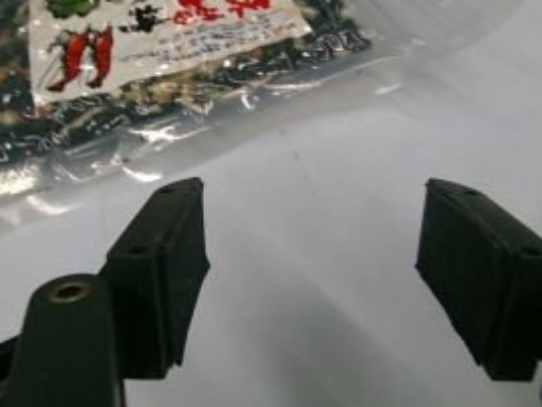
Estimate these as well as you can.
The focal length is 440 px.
### what's the real distance pixel (339, 41) to the bag @ (152, 45)
Give it in inches. Answer in JSON.
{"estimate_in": 3.2}

### what's the real distance pixel (29, 115) to pixel (373, 345)
Give it in inches. Answer in JSON.
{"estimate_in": 6.0}

### what's the real distance pixel (379, 67) to pixel (369, 113)
Give it in inches. Answer in JSON.
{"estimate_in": 1.2}

### what's the real distance pixel (474, 403) to pixel (315, 367)
Give it in inches. Answer in JSON.
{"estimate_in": 1.7}

### pixel (315, 367) further from lens than the bag @ (152, 45)
Answer in JSON.
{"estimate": false}

### I want to know how far pixel (339, 41) is from the camera. Give it in inches. Answer in JSON.
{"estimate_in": 7.4}

### Would pixel (373, 345) be more than 3.7 inches from the camera in this shot? Answer in JSON.
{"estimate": true}

### Find the distance between pixel (29, 115) and the camera. Give it in inches. Answer in JSON.
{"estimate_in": 6.7}

